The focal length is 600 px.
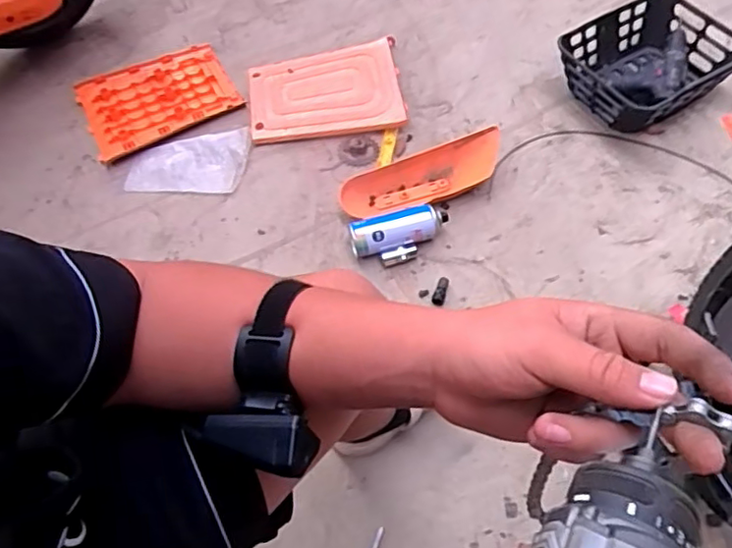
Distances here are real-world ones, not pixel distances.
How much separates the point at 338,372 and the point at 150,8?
5.017ft

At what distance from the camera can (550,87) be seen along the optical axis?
4.547ft

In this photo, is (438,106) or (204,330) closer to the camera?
(204,330)

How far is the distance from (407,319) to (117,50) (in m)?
1.45

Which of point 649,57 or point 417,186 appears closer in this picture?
point 417,186

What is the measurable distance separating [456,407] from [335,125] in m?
1.07

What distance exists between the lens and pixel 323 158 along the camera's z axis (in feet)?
4.26

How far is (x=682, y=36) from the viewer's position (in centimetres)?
138.8

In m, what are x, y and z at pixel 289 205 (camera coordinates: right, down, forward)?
(-0.159, -0.141, 1.232)

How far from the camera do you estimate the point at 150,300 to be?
401mm

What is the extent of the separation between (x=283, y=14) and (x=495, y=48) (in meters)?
0.56

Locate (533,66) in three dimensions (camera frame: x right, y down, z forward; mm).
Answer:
(399, -497, 1423)

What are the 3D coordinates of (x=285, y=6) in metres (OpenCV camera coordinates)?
(-0.213, -0.707, 1.569)

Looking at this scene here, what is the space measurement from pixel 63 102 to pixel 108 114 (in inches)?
5.30

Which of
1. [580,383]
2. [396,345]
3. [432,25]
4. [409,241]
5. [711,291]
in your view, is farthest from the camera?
[432,25]

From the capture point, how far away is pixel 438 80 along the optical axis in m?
1.42

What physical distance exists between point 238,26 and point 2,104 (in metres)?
0.59

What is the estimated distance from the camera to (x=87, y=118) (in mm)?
1335

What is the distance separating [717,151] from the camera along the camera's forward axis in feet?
4.18

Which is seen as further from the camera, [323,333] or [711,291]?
[711,291]

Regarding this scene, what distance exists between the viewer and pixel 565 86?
1367 mm

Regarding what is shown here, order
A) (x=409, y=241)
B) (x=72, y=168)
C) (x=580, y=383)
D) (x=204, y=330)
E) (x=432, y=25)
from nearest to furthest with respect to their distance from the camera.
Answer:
(x=580, y=383) → (x=204, y=330) → (x=409, y=241) → (x=72, y=168) → (x=432, y=25)

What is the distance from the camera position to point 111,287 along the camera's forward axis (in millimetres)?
397
